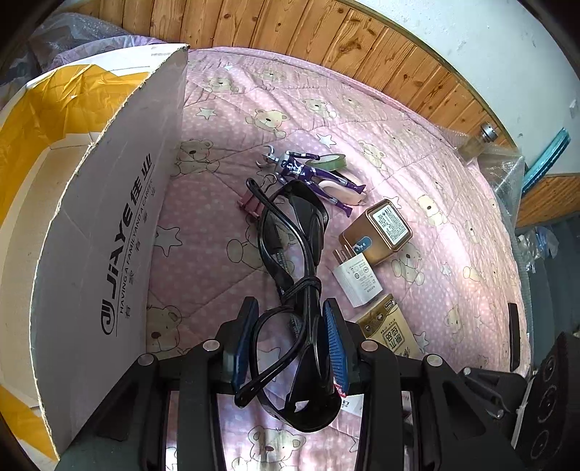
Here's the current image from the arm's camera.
[request] Is it the white cardboard box @ 108,235 or the pink binder clip @ 250,204 that's closer to the camera? Answer in a sentence.
[reply] That would be the white cardboard box.
[request] The bedspread @ 453,217 — depth? Tell me briefly.
[reply] Around 341 millimeters.
[request] What's the depth to pixel 345,370? Answer in a sentence.
[reply] That's 68 millimeters.
